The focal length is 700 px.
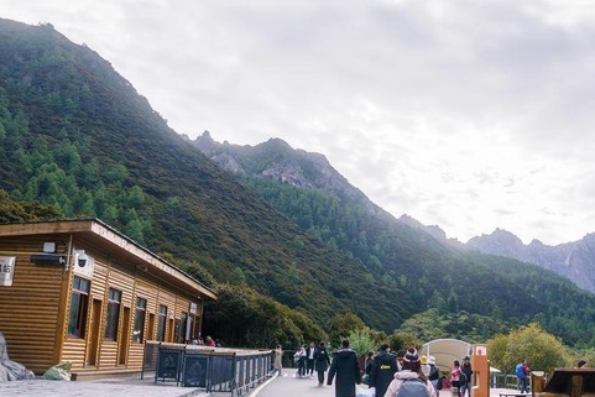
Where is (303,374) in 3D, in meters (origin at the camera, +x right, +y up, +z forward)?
(0.52, -10.27, 40.85)

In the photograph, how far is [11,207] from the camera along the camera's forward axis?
50865 mm

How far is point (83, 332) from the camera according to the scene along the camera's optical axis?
21.3 metres

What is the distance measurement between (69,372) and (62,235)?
361cm

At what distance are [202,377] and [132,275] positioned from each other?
307 inches

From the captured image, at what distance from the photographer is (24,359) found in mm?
19296

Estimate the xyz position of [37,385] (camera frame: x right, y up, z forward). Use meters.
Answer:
(-5.66, -4.18, 16.45)

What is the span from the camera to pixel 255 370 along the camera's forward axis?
2780 centimetres

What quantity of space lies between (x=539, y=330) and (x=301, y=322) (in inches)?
1040

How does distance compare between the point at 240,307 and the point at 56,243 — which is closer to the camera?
the point at 56,243

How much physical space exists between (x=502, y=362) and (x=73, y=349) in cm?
2837

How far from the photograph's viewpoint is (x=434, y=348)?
36136mm

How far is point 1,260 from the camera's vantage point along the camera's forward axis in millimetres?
19771

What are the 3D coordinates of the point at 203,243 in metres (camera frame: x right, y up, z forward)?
(-10.15, -5.09, 80.79)

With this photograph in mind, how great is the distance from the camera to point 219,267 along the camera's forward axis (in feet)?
245

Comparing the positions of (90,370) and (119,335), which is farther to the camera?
(119,335)

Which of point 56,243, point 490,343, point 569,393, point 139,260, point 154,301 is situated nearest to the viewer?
point 569,393

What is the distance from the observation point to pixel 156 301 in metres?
31.0

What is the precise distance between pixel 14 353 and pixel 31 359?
0.55 m

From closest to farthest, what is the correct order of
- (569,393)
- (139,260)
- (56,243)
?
1. (569,393)
2. (56,243)
3. (139,260)

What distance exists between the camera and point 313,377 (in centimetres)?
3913

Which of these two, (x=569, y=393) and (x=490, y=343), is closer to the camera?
(x=569, y=393)

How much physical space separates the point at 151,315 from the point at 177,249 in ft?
146
